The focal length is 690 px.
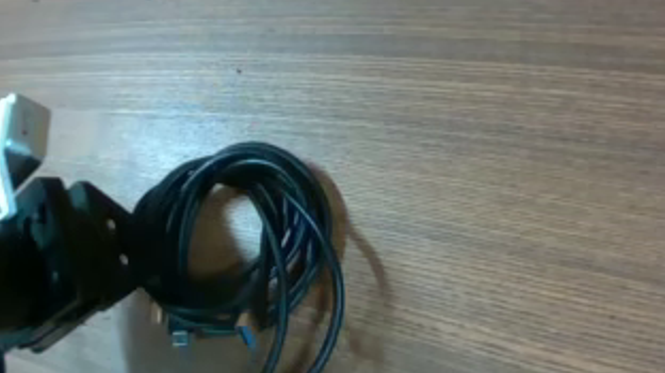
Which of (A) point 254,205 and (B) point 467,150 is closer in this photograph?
(B) point 467,150

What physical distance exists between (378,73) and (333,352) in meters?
0.161

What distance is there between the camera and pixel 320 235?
0.379 metres

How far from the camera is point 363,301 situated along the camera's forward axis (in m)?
0.372

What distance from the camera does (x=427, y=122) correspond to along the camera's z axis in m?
0.390

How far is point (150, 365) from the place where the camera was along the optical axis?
407 mm

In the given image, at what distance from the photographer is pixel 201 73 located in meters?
0.460

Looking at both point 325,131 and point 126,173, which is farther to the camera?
point 126,173

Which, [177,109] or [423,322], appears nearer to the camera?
[423,322]

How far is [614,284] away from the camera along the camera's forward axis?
0.332 meters

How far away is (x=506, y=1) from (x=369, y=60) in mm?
79

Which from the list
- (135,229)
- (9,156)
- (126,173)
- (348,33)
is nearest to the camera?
(9,156)

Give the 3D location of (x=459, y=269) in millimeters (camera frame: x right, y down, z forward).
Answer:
(63, 43, 359)

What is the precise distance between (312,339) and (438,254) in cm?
8.1

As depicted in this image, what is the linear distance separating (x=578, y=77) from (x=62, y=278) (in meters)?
0.271

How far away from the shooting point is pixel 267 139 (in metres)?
0.424

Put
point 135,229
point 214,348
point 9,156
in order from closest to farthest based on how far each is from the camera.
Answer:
point 9,156
point 135,229
point 214,348

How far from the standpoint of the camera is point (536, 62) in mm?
378

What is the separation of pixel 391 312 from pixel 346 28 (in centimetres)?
17.4

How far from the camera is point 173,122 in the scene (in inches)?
17.95

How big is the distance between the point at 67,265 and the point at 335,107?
18.4 centimetres

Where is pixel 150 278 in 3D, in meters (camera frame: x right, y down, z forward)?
(-0.098, 0.049, 0.360)

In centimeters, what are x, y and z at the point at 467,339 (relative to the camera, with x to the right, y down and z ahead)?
(6.5, 7.6, 34.7)
